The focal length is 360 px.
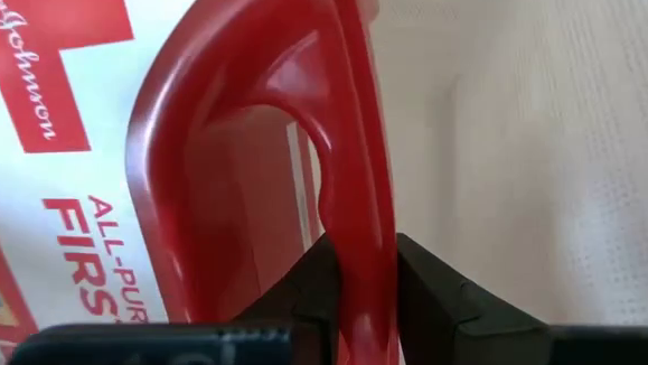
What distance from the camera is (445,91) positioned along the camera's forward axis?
321 mm

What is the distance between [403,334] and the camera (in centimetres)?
9.2

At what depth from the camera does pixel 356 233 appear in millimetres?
86

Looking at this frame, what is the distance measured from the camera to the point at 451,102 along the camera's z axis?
0.316m

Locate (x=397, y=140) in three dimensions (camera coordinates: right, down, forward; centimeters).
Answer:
(6.1, -3.5, 30.0)

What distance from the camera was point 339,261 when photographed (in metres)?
0.088

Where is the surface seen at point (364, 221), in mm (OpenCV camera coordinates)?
(10, 9, 85)

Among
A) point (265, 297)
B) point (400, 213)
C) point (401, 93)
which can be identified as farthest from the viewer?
point (401, 93)

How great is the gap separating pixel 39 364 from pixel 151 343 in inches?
0.48

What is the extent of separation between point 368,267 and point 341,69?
4.6 centimetres

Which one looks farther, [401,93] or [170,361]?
[401,93]

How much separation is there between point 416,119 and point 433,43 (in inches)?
2.65

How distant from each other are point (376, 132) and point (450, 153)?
0.230 metres

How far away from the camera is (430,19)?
0.298 metres

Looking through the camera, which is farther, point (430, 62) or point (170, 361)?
point (430, 62)

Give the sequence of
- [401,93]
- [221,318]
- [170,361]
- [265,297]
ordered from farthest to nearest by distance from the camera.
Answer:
[401,93] → [221,318] → [265,297] → [170,361]

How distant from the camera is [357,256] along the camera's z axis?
86mm

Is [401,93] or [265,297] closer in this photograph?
[265,297]

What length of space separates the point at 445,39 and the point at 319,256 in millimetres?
279

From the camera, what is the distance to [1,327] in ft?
0.396

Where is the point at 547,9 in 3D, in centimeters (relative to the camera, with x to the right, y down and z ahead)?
(13.4, -10.4, 21.3)

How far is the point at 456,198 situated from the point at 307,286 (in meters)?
0.230

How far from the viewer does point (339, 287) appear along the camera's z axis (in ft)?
0.275
